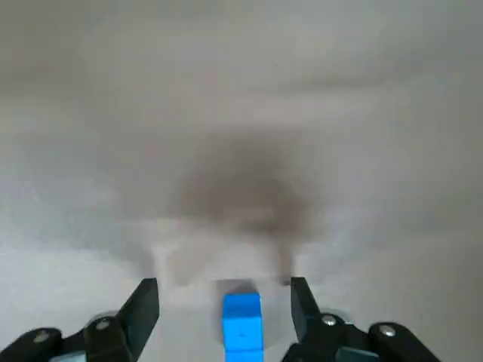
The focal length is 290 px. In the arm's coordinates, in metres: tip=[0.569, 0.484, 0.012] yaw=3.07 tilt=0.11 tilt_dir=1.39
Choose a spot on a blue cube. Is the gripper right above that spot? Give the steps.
Blue cube: at (243, 324)
Spot straight below the gripper: (227, 279)
Error right in the image ≈ 0.009 m
Error up in the image ≈ -0.011 m
Image right, in the arm's axes = (cos(yaw), sin(yaw)) = (cos(3.07), sin(3.07)) = (-0.997, 0.072)
Image up, in the arm's axes = (-sin(yaw), cos(yaw)) = (-0.072, -0.997)
Move = error right × image right + error up × image up = 0.009 × (-0.997, 0.072) + (-0.011) × (-0.072, -0.997) = (-0.008, 0.012) m
Target = tip + move = (0.569, 0.484) + (-0.008, 0.012) = (0.561, 0.496) m
Length of the move = √((-0.008)² + 0.012²) = 0.014 m
Lined up (within 0.02 m)? 0.014 < 0.02, so yes
